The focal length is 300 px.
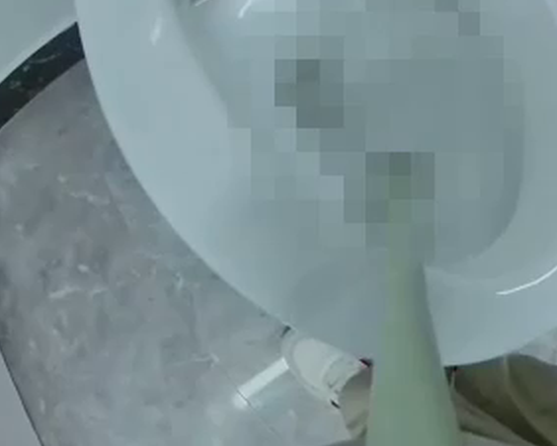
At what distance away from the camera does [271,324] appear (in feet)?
1.752

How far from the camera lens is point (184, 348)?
0.543 meters

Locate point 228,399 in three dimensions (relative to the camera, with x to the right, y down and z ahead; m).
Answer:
(-0.114, 0.315, 0.523)

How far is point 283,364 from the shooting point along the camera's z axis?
0.522 m

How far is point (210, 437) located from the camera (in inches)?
20.31

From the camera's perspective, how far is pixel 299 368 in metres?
0.493

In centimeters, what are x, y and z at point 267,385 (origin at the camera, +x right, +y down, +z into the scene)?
(-3.8, 29.3, 52.0)

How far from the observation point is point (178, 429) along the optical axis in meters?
0.523

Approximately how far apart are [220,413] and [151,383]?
0.141 metres

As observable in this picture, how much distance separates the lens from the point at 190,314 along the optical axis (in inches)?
21.69

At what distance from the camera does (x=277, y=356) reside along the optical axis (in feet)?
1.724

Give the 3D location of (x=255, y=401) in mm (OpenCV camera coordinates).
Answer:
(-63, 323, 517)

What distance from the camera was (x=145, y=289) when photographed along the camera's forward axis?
0.566 meters
